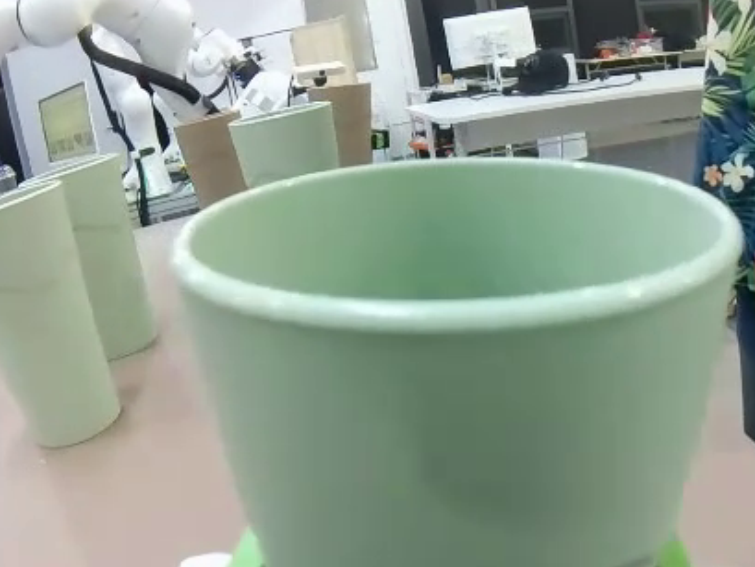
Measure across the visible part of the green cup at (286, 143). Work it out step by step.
Real size ≈ 8.0 cm
Edges: (237, 155), (334, 132)
Size in pixels = sqrt((334 - 237)^2 + (155 - 132)^2) = 100 px
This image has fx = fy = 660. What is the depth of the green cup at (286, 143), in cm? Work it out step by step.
Depth = focal length * real size / size in pixels = 660 * 8.0 / 100 = 52.8 cm
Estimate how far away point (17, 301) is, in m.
0.339
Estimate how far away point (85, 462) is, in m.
0.361
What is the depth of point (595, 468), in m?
0.064
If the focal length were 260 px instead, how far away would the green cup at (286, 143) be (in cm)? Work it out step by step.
Depth = focal length * real size / size in pixels = 260 * 8.0 / 100 = 20.8 cm
